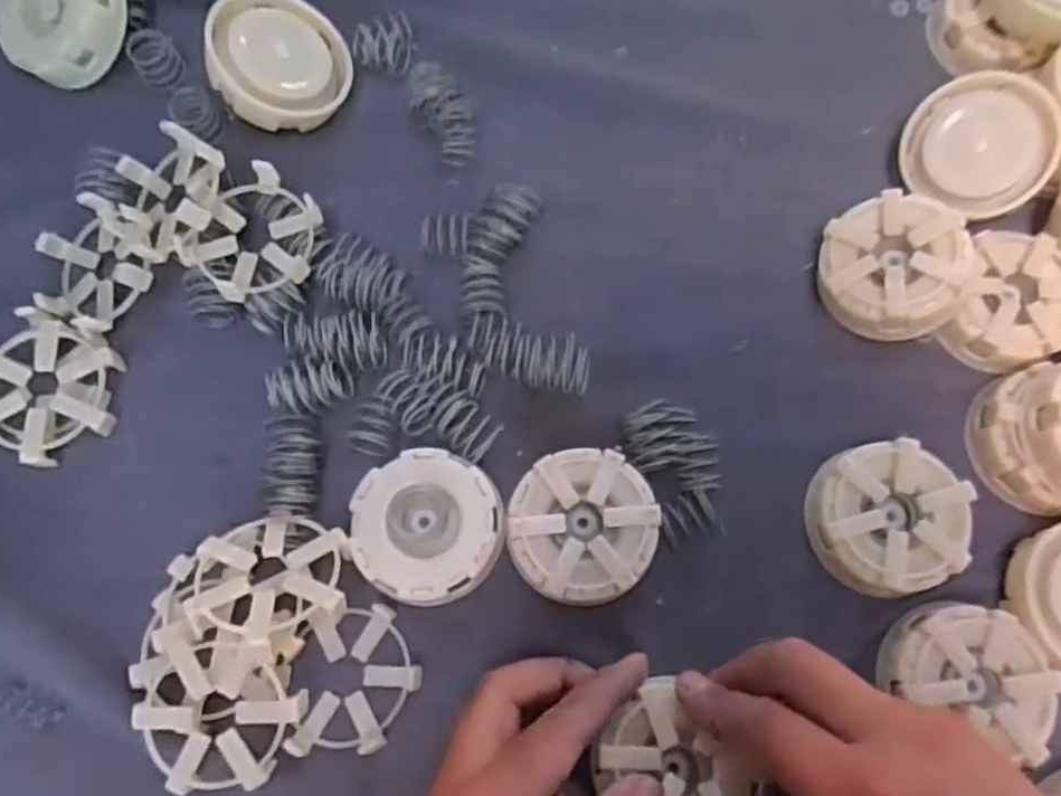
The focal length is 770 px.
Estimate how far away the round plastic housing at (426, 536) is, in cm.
33.6
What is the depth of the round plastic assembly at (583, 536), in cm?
33.6
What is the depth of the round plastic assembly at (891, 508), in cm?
33.7
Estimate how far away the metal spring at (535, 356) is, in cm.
36.1
